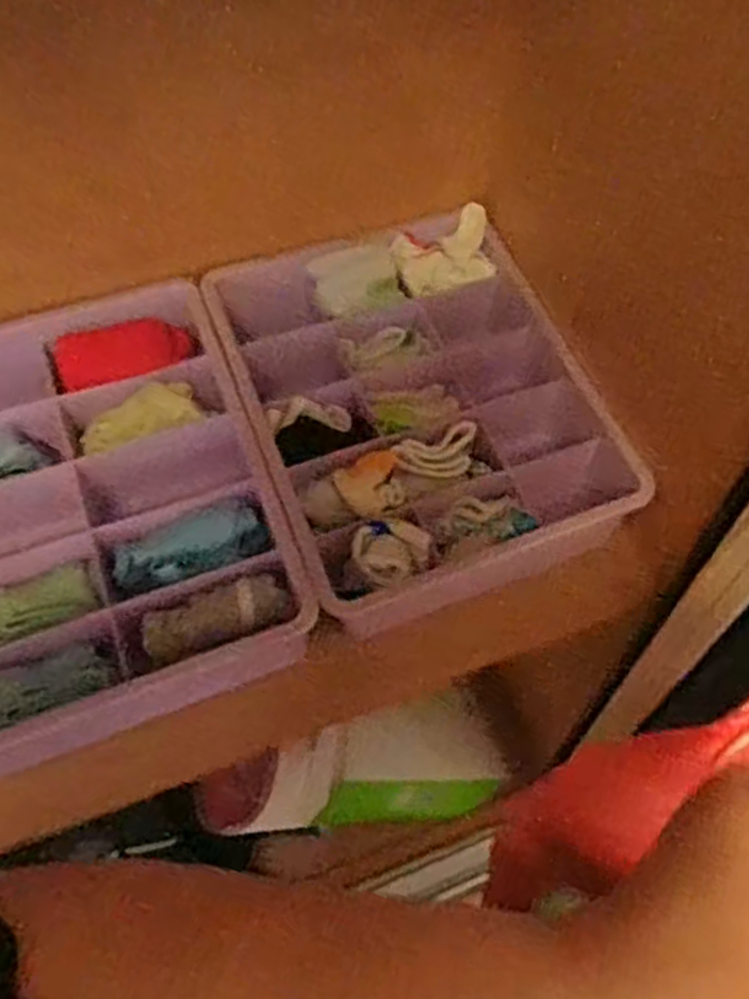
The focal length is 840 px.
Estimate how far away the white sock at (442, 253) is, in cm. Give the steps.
Opposite edges: (392, 255), (489, 224)
True span ≈ 8.3 cm
Span in pixels = √((489 - 392)² + (255 - 224)²) = 102 px
Distance = focal length · true span / span in pixels = 840 · 8.3 / 102 = 68.4 cm
